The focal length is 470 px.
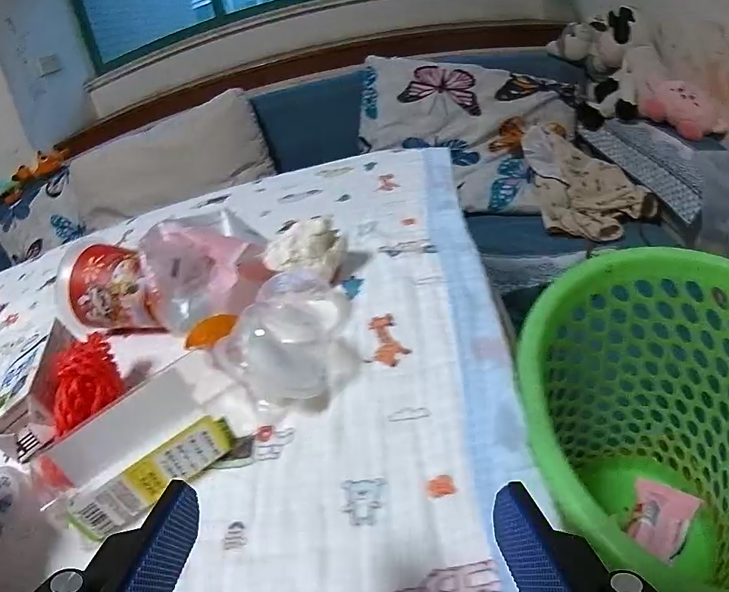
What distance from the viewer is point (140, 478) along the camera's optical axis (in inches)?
8.17

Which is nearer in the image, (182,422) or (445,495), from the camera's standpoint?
(445,495)

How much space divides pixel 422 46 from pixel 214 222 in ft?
4.418

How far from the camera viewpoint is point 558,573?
0.231 feet

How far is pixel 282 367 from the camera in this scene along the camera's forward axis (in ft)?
0.842

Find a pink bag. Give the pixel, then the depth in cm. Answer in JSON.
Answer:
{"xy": [198, 263], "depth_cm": 34.0}

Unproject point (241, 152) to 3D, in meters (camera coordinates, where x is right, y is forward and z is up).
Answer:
(-0.331, 1.216, 0.402)

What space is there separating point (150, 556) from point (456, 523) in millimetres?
147

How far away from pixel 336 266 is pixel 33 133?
171.5 cm

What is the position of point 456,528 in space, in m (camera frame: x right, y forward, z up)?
(0.041, 0.183, -0.100)

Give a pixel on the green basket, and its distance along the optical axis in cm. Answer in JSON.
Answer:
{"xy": [714, 422], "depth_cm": 32.3}

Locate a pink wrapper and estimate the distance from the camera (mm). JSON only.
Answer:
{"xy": [664, 517], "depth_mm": 339}

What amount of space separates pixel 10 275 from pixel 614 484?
37.04 inches

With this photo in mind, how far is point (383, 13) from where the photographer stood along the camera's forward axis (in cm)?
169.7

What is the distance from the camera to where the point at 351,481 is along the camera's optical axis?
0.215 m

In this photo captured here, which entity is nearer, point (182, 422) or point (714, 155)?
point (182, 422)

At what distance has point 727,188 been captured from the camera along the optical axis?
563mm

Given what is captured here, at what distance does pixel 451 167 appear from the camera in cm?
54.2

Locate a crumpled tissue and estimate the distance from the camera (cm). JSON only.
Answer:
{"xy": [305, 244], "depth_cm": 34.6}

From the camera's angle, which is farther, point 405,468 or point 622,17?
point 622,17

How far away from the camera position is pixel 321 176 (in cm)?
60.1
